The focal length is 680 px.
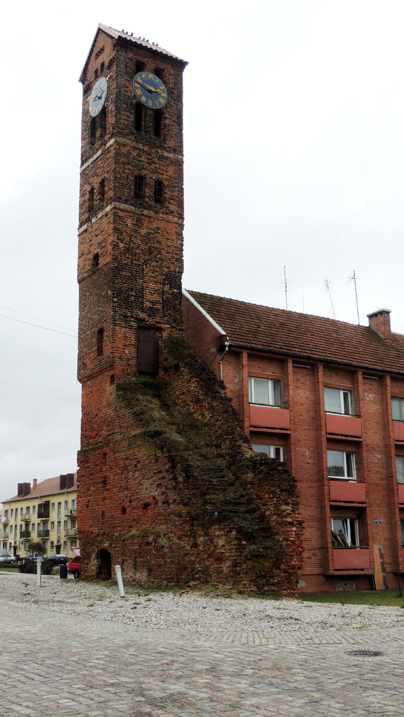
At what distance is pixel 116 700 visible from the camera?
649 centimetres

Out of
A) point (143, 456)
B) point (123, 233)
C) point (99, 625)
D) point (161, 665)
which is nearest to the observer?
point (161, 665)

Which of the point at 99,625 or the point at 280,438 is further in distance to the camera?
the point at 280,438

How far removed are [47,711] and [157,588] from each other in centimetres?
1331

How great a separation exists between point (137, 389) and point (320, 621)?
40.0ft

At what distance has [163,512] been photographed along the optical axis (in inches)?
773

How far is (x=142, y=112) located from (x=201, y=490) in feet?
53.5

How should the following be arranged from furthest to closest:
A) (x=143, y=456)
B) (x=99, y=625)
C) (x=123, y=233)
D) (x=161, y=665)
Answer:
(x=123, y=233) > (x=143, y=456) > (x=99, y=625) > (x=161, y=665)

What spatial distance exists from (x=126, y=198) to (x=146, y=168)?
5.82 ft

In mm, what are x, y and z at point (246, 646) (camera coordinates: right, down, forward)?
(658, 4264, 10055)

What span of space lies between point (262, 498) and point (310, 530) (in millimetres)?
6386

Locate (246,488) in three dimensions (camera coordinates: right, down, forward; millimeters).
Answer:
(1305, 3811, 19938)

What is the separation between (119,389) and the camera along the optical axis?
23453mm

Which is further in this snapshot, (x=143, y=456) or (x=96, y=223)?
(x=96, y=223)

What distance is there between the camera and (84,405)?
25.5m

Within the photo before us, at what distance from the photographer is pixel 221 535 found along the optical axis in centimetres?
1762

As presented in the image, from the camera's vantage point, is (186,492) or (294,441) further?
(294,441)

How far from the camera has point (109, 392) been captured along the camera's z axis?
24.0 metres

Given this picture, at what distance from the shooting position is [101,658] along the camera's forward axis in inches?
342

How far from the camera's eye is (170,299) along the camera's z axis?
85.5 ft

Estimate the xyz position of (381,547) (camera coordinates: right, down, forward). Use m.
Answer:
(7.08, 7.43, 26.81)

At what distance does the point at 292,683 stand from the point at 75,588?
14283 mm

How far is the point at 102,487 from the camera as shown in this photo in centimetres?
2348
